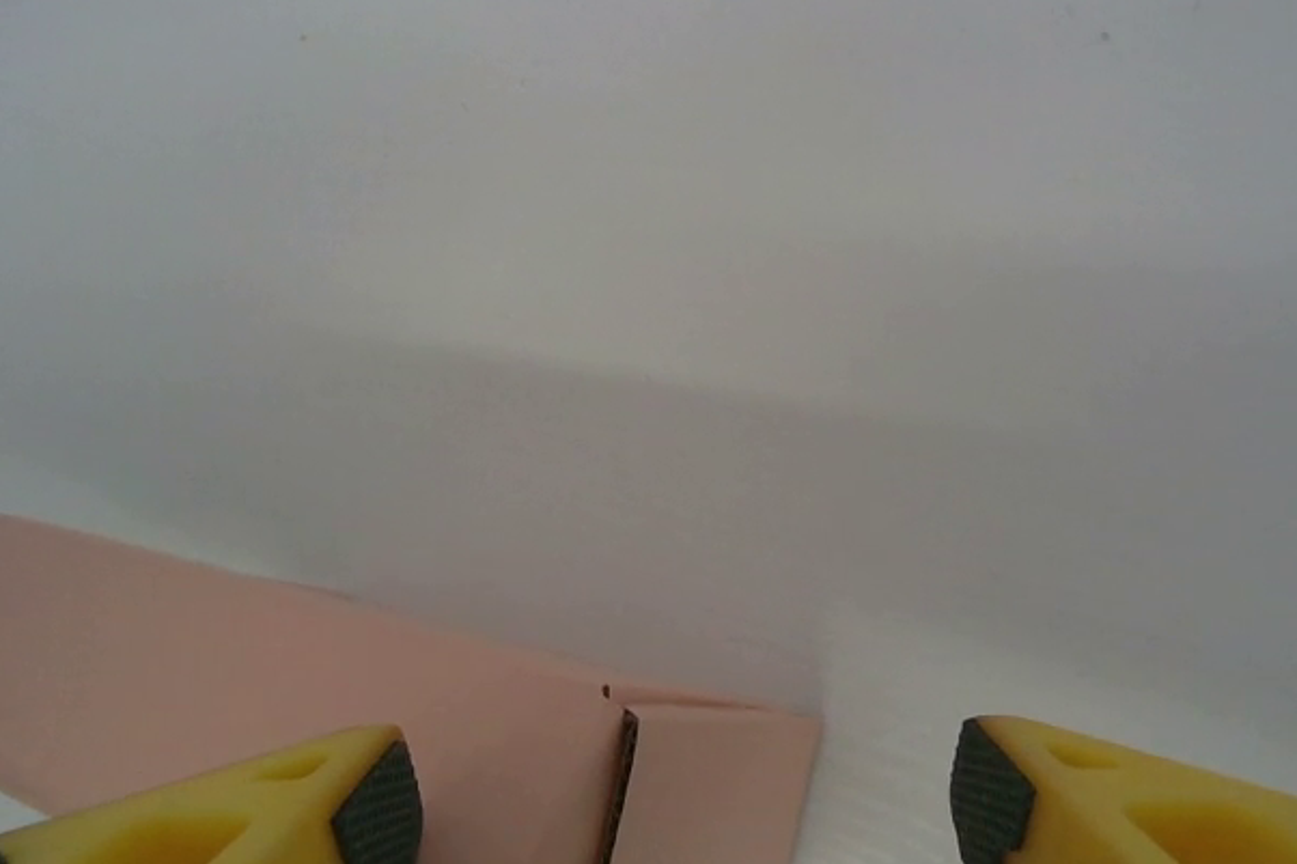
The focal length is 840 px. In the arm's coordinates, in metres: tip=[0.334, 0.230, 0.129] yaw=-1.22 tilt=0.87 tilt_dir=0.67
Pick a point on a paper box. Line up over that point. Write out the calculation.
Paper box: at (612, 813)
Where the gripper would land: (857, 758)
Error right in the image: about -0.016 m
Error up in the image: about -0.006 m
Image right, in the arm's axes = (cos(yaw), sin(yaw)) = (cos(-1.22), sin(-1.22)) = (0.344, -0.939)
Image up, in the arm's axes = (-sin(yaw), cos(yaw)) = (0.939, 0.344)
Move = error right * image right + error up * image up = -0.016 * (0.344, -0.939) + (-0.006) * (0.939, 0.344) = (-0.011, 0.013) m
Goal = tip + move = (0.334, 0.230) + (-0.011, 0.013) = (0.323, 0.243) m
Length of the move = sqrt((-0.011)^2 + 0.013^2) = 0.017 m
Lined up already (within 0.02 m)? 0.017 < 0.02, so yes
